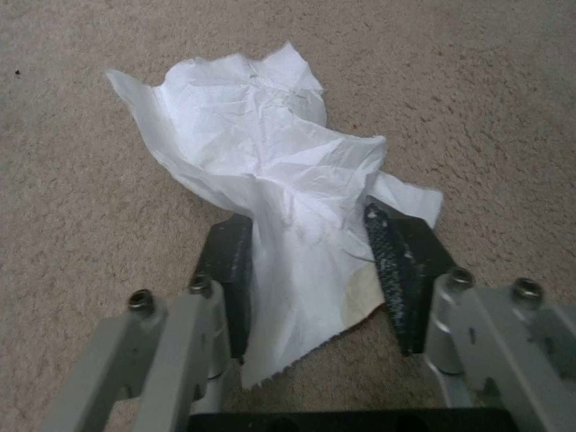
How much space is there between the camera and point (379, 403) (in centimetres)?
11.8

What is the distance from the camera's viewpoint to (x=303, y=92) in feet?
0.483

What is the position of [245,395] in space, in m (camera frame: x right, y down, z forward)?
(-0.016, 0.049, 0.107)

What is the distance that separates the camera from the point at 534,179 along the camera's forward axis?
16.0 cm

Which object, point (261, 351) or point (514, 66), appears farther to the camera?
point (514, 66)

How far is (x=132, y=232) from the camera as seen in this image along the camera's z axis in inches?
5.45

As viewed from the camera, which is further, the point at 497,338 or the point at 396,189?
the point at 396,189

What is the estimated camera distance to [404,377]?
0.403 feet

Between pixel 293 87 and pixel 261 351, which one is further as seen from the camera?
pixel 293 87

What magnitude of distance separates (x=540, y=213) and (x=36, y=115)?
280mm

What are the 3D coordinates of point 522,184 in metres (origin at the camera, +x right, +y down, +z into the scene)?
(0.127, -0.013, 0.158)

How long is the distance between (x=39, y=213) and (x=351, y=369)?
15.7 centimetres

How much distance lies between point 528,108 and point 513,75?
0.023 meters

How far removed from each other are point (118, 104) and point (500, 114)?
23.2 centimetres

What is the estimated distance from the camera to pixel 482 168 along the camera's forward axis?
0.163 metres

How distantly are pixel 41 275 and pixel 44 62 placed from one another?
120mm

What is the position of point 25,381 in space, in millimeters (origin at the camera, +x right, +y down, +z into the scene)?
(-102, 48, 112)

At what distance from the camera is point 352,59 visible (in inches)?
7.79

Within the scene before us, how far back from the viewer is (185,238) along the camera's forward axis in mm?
138

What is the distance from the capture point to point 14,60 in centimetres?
18.6

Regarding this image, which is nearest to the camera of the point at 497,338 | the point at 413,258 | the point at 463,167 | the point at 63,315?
the point at 497,338

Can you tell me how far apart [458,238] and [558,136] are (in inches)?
3.61

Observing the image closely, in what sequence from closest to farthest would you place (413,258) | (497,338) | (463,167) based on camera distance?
(497,338), (413,258), (463,167)
